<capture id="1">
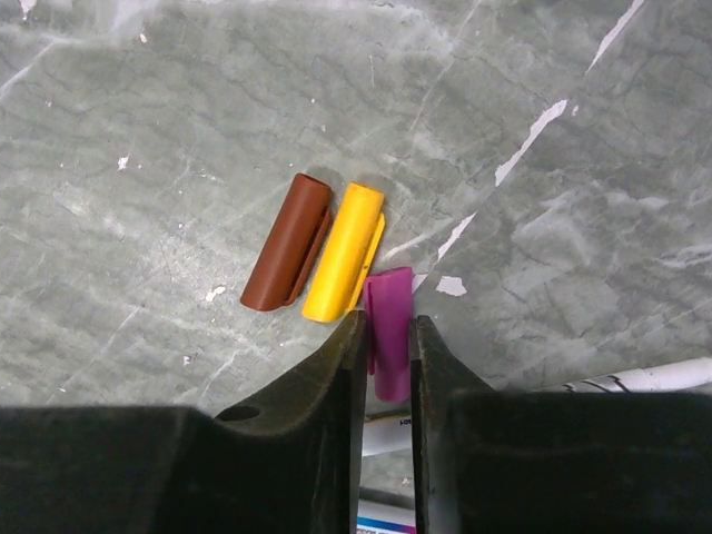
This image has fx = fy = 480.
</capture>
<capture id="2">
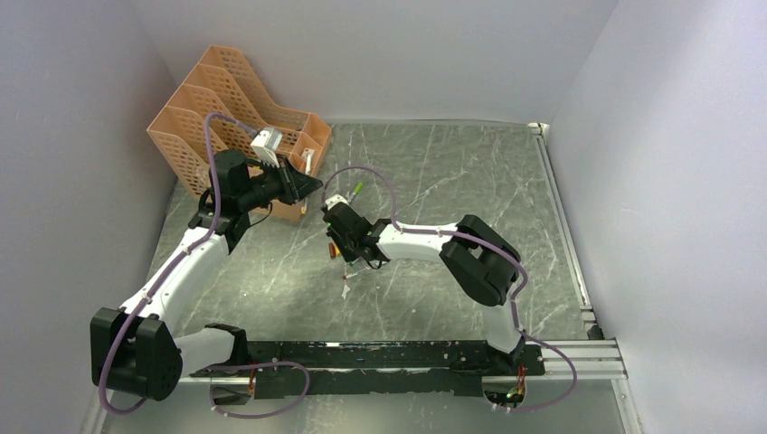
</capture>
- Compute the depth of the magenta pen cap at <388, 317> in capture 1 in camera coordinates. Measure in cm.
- The magenta pen cap at <388, 317> in capture 1 is at a depth of 14.7cm.
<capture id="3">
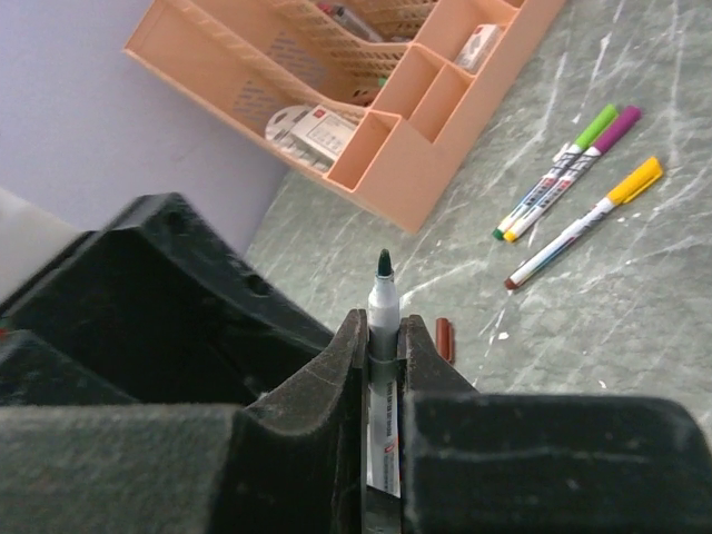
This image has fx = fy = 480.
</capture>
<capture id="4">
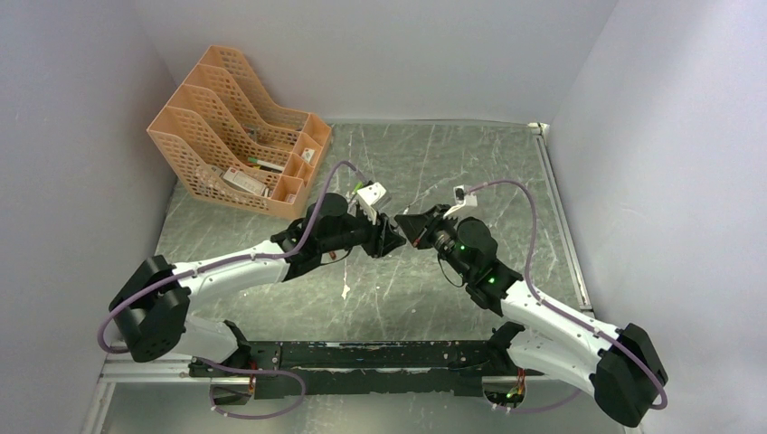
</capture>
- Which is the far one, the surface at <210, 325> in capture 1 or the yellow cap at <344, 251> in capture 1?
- Of the surface at <210, 325> in capture 1 and the yellow cap at <344, 251> in capture 1, the one sitting further away is the surface at <210, 325> in capture 1.
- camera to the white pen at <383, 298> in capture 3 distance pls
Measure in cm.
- Measured from the camera, the white pen at <383, 298> in capture 3 is 12.5cm away.
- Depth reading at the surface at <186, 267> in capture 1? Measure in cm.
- Seen from the camera, the surface at <186, 267> in capture 1 lies at a depth of 15.7cm.
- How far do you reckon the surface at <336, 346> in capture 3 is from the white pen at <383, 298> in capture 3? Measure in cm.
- The real-world distance between the surface at <336, 346> in capture 3 and the white pen at <383, 298> in capture 3 is approximately 2.0cm.
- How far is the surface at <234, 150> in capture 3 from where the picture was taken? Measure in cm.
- The z-distance from the camera to the surface at <234, 150> in capture 3 is 77.3cm.
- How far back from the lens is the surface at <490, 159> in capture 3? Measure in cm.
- From the lens, the surface at <490, 159> in capture 3 is about 45.8cm away.
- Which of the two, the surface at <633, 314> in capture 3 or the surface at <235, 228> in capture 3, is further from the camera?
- Of the surface at <633, 314> in capture 3 and the surface at <235, 228> in capture 3, the one farther from the camera is the surface at <235, 228> in capture 3.
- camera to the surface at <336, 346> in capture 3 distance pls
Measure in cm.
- Seen from the camera, the surface at <336, 346> in capture 3 lies at a depth of 11.3cm.
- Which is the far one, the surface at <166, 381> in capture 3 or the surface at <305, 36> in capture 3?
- Checking the surface at <166, 381> in capture 3 against the surface at <305, 36> in capture 3, the farther from the camera turns out to be the surface at <305, 36> in capture 3.
